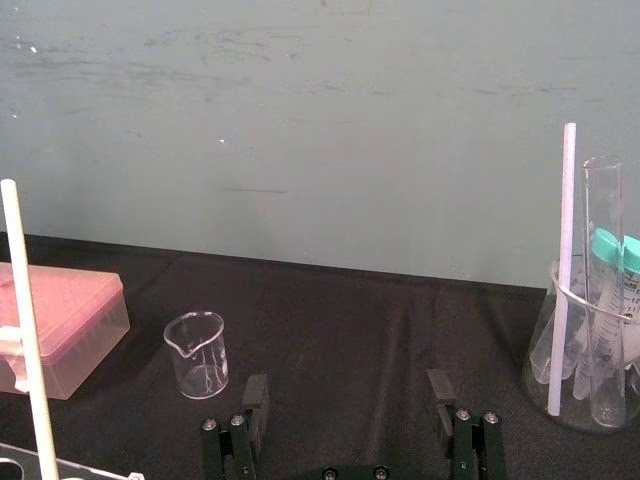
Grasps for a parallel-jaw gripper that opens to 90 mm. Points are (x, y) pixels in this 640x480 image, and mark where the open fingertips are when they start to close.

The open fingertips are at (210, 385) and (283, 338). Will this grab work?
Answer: No

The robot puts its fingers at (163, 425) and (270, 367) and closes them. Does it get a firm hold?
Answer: No

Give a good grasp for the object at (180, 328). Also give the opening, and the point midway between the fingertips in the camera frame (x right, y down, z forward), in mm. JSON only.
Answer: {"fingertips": [[154, 372], [243, 349]], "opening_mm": 61, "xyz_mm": [-87, 81, 277]}

